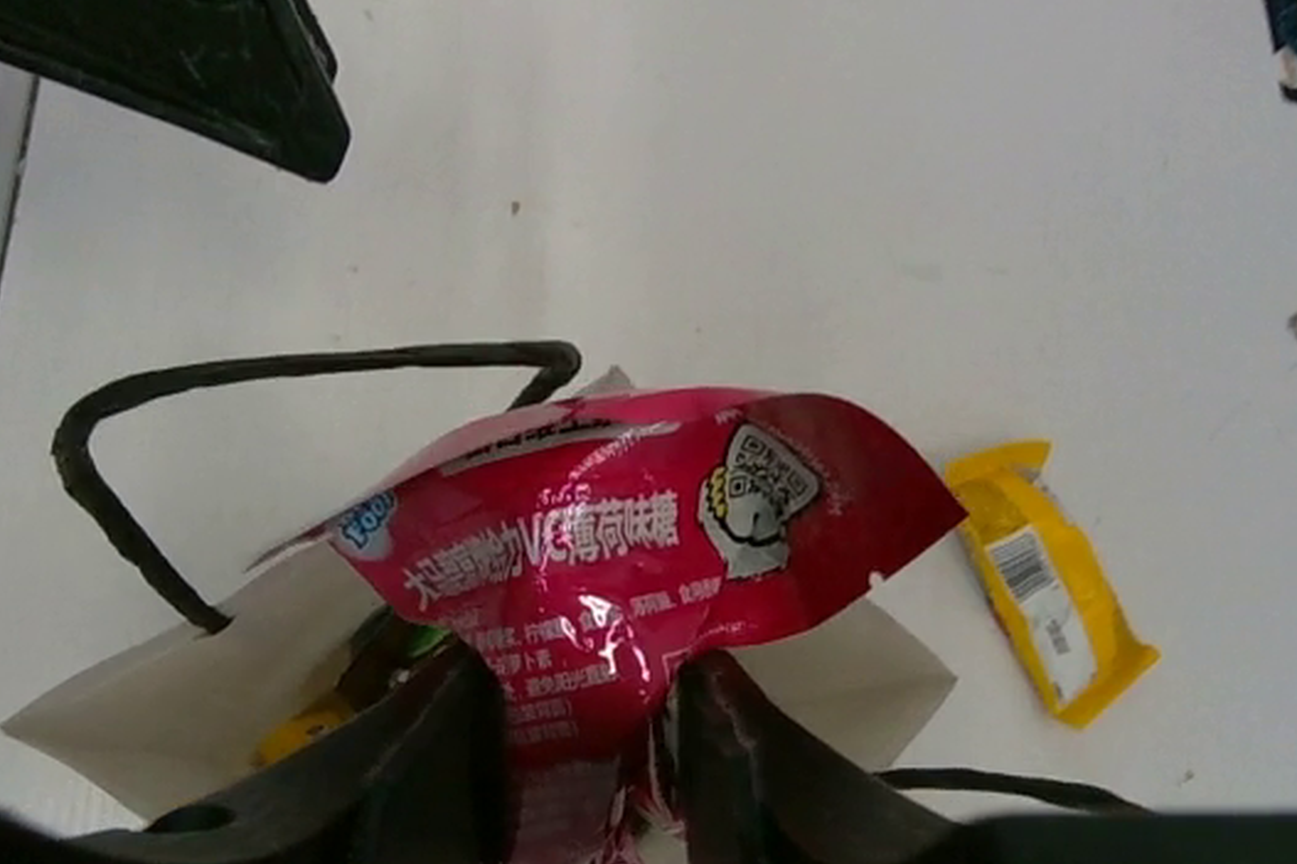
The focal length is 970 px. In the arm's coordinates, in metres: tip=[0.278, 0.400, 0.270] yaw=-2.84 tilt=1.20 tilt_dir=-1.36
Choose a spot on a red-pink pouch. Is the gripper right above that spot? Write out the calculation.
Red-pink pouch: at (618, 552)
Where the gripper would land: (590, 648)
Offset right in the picture ≈ -0.002 m
Offset up in the picture ≈ 0.008 m
Picture right, in the arm's axes = (cos(yaw), sin(yaw)) = (cos(-2.84), sin(-2.84)) = (-0.955, -0.297)
Picture up, in the arm's axes = (-sin(yaw), cos(yaw)) = (0.297, -0.955)
Move = offset right × picture right + offset up × picture up = -0.002 × (-0.955, -0.297) + 0.008 × (0.297, -0.955) = (0.004, -0.007) m
New position = tip + move = (0.278, 0.400) + (0.004, -0.007) = (0.282, 0.393) m
Length of the move = √(0.004² + (-0.007)²) = 0.008 m
Lined up (within 0.02 m)? 0.008 < 0.02, so yes
